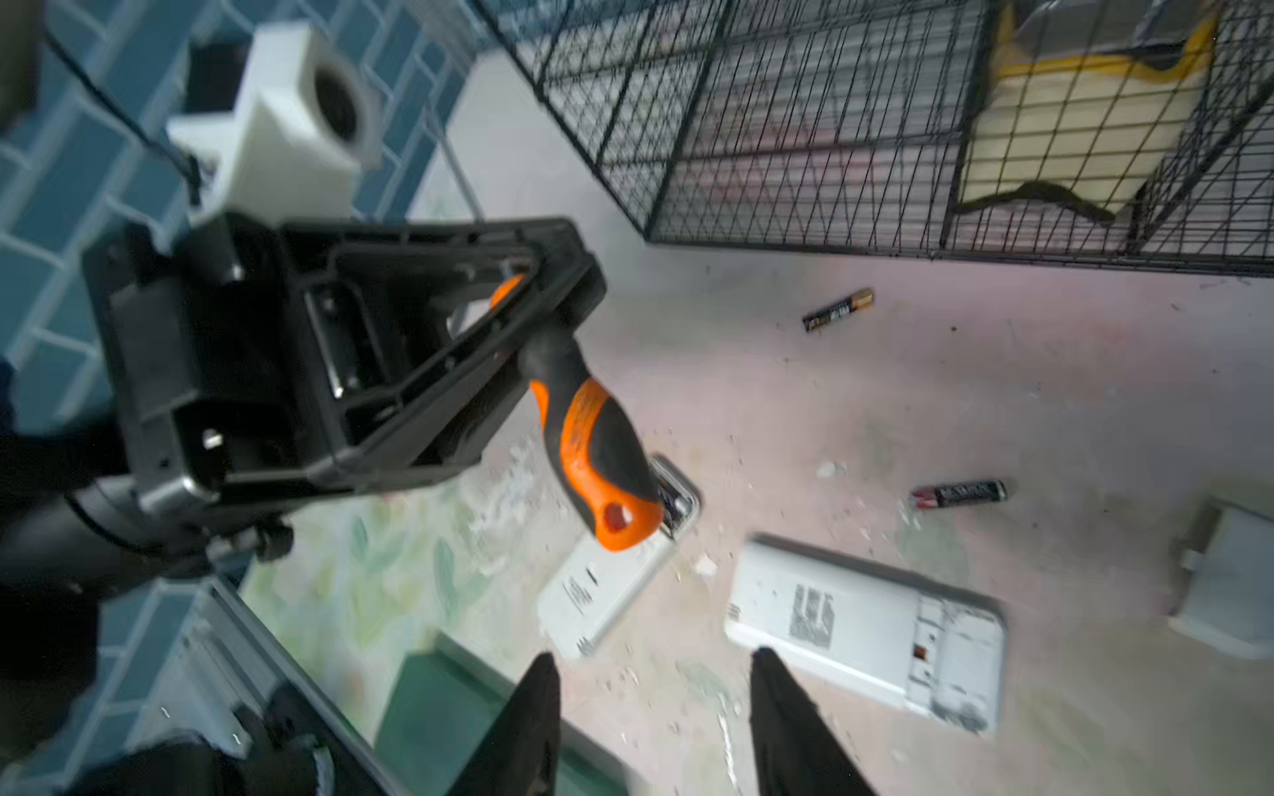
Query: How wide must the gripper open to fit around the screwdriver?
Result: 2.3 cm
Query: How far from the camera would you say the cage is?
Result: 22.2 cm
Query: How much length does the screwdriver have?
Result: 6.0 cm
Query: Distance of the screwdriver from the lens?
Result: 11.6 cm
